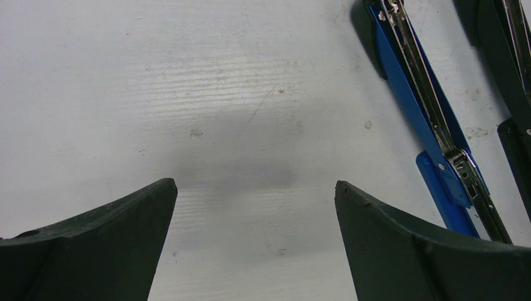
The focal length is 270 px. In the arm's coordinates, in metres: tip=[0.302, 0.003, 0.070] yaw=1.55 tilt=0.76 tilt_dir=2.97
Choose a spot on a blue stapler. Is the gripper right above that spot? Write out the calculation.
Blue stapler: pixel (447, 165)
Spot straight below the gripper: (246, 164)
Error right in the picture ≈ 0.153 m
Error up in the picture ≈ 0.001 m
Picture right, in the arm's axes = (cos(yaw), sin(yaw)) = (cos(1.55), sin(1.55)) = (0.021, 1.000)
Picture up, in the arm's axes = (-sin(yaw), cos(yaw)) = (-1.000, 0.021)
Move = error right × picture right + error up × picture up = 0.153 × (0.021, 1.000) + 0.001 × (-1.000, 0.021) = (0.002, 0.153) m
Goal = tip + move = (0.302, 0.003) + (0.002, 0.153) = (0.304, 0.156) m
Length of the move = √(0.002² + 0.153²) = 0.153 m
Lined up (within 0.02 m)? 0.153 ≥ 0.02, so no
